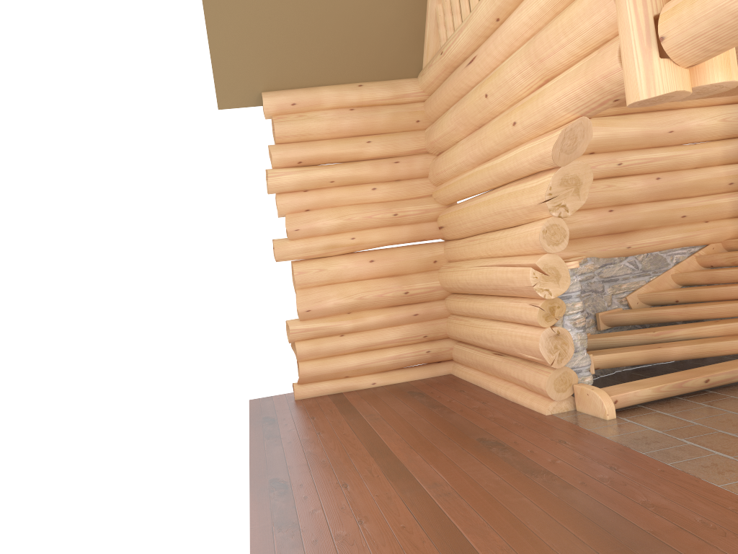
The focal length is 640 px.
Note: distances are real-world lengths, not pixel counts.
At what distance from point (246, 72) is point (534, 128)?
447 centimetres

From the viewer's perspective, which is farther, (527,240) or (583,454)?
(527,240)

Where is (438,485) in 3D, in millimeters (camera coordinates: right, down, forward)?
(535, 1605, 4916)

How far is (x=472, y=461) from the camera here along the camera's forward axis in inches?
212

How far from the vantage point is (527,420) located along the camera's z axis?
6.41 meters

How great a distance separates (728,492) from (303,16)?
23.9 feet

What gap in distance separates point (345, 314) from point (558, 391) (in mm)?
3641

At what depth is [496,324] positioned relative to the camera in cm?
770

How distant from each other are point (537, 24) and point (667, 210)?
135 inches

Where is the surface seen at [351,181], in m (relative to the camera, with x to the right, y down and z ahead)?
(-0.25, -1.37, 9.17)

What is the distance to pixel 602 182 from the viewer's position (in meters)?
7.96

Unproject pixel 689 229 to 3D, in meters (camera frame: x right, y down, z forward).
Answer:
(4.08, -0.61, 8.14)

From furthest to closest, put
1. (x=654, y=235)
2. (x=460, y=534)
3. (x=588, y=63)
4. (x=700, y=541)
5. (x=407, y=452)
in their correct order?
1. (x=654, y=235)
2. (x=407, y=452)
3. (x=588, y=63)
4. (x=460, y=534)
5. (x=700, y=541)

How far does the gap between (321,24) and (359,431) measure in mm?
5378

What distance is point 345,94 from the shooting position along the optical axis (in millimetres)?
9128

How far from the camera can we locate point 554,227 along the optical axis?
632cm

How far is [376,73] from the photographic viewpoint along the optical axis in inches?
364

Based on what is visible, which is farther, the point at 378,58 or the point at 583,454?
the point at 378,58

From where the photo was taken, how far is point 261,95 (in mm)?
9053

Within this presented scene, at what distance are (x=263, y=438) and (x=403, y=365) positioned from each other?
2863 mm

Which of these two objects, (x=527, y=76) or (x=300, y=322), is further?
(x=300, y=322)

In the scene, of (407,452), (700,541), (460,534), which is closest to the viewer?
(700,541)

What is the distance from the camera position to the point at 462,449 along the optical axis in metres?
5.76
